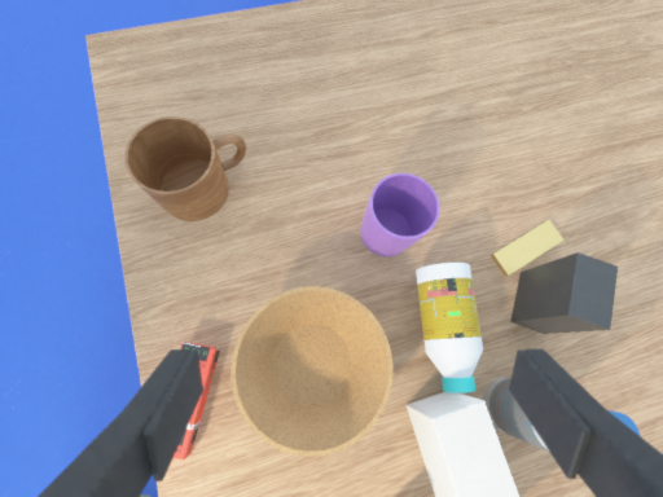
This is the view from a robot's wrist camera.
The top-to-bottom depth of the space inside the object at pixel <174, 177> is 8cm.
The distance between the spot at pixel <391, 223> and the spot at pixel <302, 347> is 17cm.
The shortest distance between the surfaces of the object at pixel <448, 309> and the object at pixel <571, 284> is 5cm.
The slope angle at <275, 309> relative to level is 64°.
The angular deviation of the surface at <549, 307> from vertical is 0°.
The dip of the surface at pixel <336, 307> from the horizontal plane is 62°.
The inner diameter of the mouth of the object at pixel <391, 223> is 6cm.
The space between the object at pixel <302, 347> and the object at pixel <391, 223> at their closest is 6cm.
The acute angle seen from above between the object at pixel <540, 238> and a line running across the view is 31°.
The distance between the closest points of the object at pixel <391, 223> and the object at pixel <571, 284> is 13cm.
